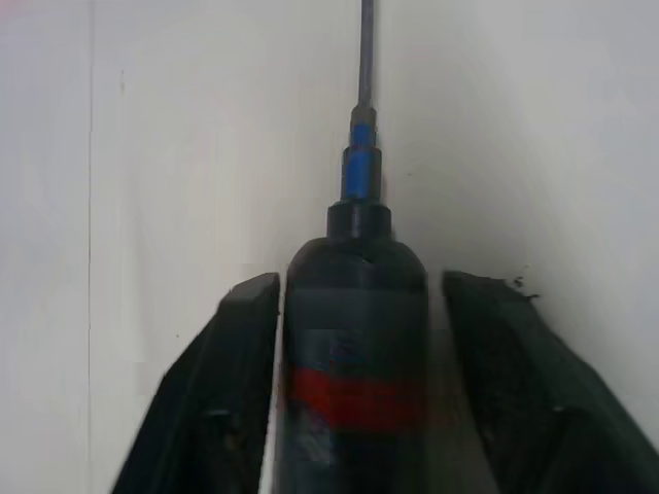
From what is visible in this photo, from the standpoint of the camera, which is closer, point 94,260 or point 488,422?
point 488,422

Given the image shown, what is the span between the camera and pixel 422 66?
112 mm

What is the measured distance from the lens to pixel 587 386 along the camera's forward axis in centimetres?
6.3

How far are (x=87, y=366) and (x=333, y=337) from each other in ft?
0.44

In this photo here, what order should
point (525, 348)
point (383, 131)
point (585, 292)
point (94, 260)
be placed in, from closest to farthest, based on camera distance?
point (525, 348), point (585, 292), point (383, 131), point (94, 260)

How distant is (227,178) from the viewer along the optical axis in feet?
0.46

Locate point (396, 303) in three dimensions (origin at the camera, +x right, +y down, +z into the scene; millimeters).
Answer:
(14, 11, 86)

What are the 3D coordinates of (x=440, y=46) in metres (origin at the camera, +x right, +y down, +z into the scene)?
(0.029, -0.055, 0.111)

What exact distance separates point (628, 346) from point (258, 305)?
74 millimetres

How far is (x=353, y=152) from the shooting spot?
0.11 meters

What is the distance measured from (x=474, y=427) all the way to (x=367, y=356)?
30 mm

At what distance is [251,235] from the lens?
0.13m

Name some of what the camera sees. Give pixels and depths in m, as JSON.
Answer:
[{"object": "screwdriver", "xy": [356, 340], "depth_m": 0.083}]

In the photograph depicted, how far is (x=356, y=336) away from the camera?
83 mm

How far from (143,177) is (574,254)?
0.515 feet

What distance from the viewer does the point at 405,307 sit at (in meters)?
0.09

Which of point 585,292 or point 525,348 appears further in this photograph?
point 585,292

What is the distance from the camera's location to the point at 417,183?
107 millimetres
